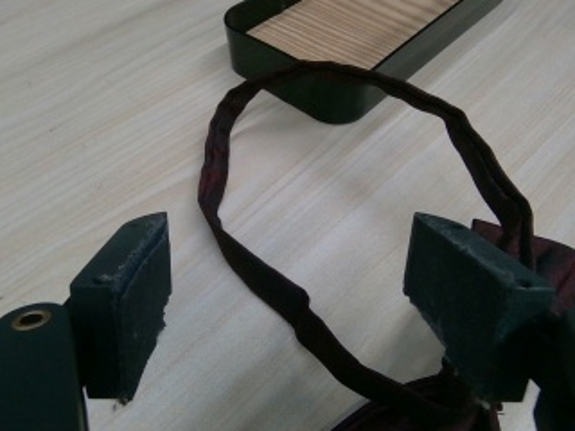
Compare the tray at (x=342, y=94) with the dark strap at (x=252, y=270): which one is closer to the camera? Tell me briefly.

The dark strap, it seems.

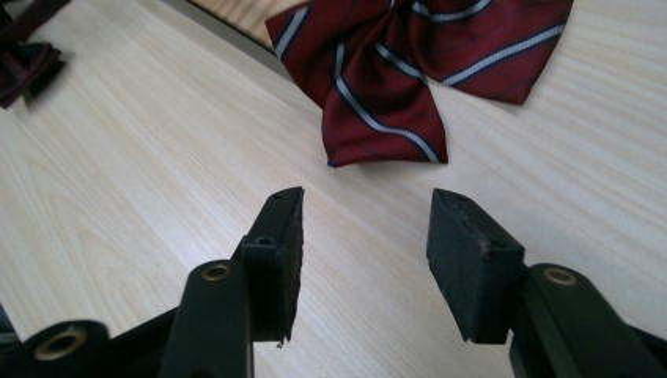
Compare the point at (x=90, y=44) with the point at (x=73, y=249): which one is closer to the camera? Tell me briefly.

The point at (x=73, y=249), it seems.

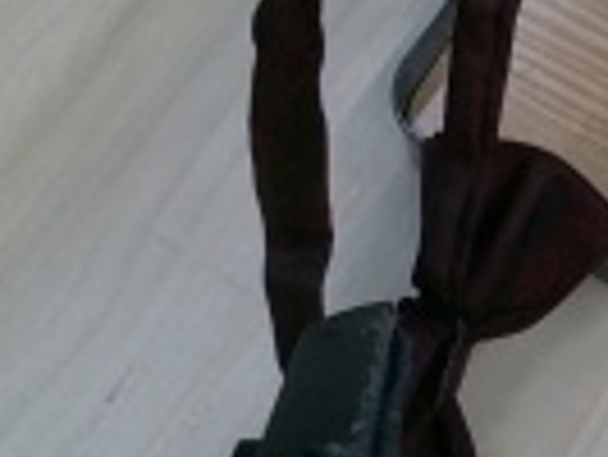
Compare the point at (x=482, y=221) with the point at (x=532, y=57): which one is closer to the camera? Tell me briefly.

The point at (x=482, y=221), it seems.

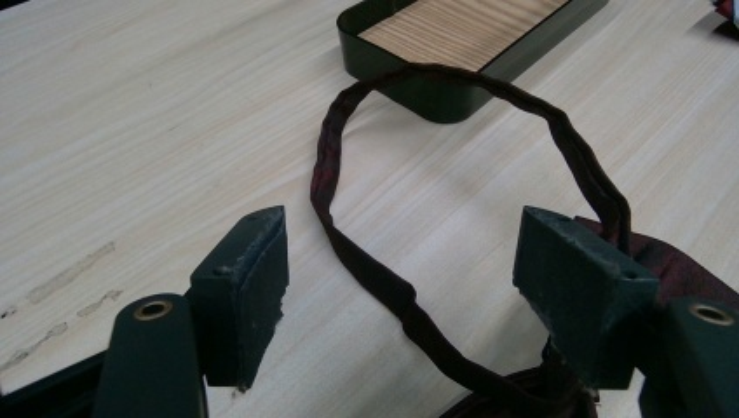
Compare the point at (x=534, y=270) with the point at (x=354, y=321): which one is closer to the camera? Tell me briefly.

The point at (x=534, y=270), it seems.

